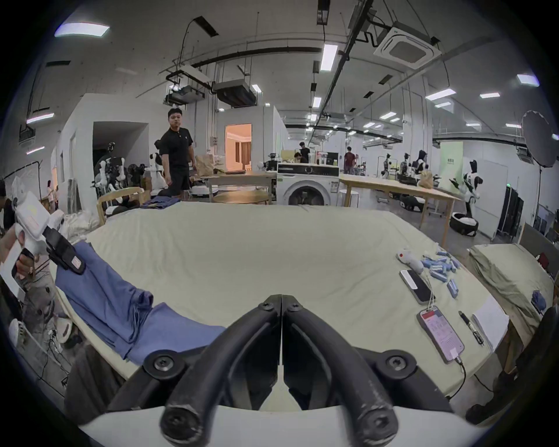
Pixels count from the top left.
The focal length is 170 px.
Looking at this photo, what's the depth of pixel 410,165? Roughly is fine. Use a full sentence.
Pixel 410,165 appears at a camera distance of 3.8 m.
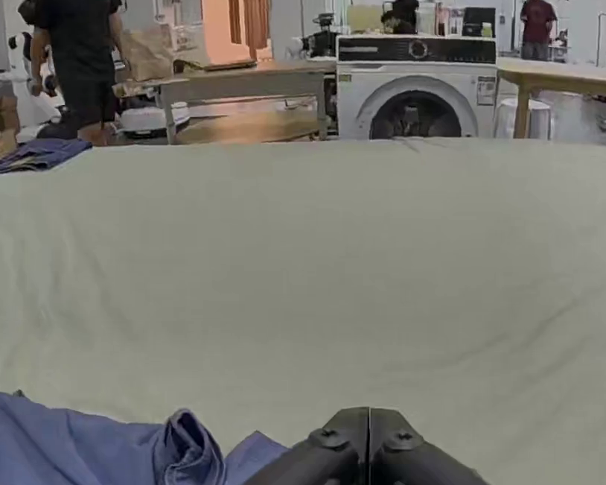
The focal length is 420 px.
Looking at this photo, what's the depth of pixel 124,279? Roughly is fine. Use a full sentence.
Pixel 124,279 appears at a camera distance of 0.5 m.
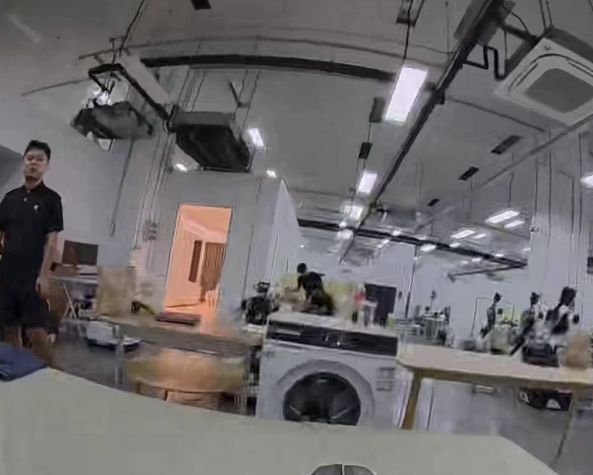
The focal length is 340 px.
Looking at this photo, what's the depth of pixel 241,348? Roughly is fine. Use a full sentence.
Pixel 241,348 appears at a camera distance of 1.5 m.
